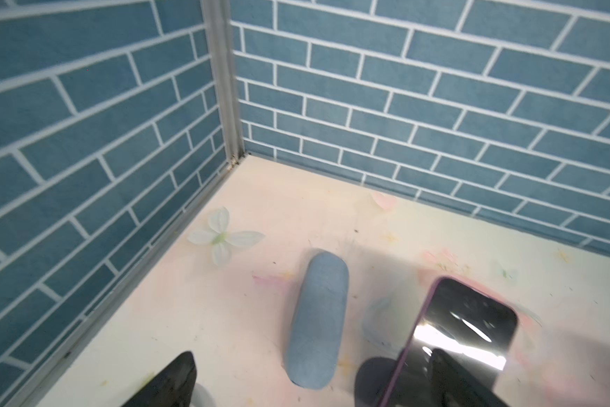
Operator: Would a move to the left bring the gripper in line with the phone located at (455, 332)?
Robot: No
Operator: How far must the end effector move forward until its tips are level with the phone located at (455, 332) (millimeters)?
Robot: Roughly 79 millimeters
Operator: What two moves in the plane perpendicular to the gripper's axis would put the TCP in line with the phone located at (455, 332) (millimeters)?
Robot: Right by 128 millimeters, then down by 81 millimeters
